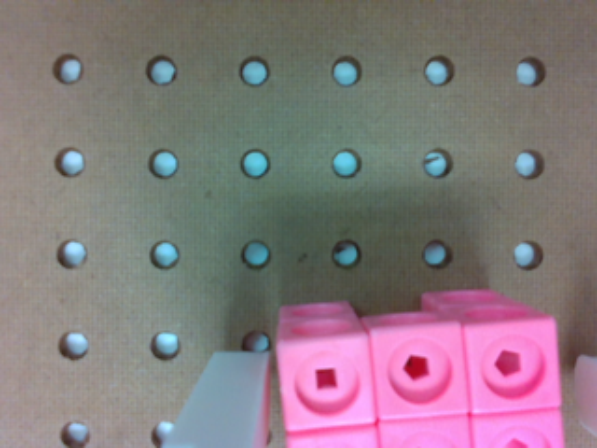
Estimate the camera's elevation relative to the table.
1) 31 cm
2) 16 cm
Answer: 2
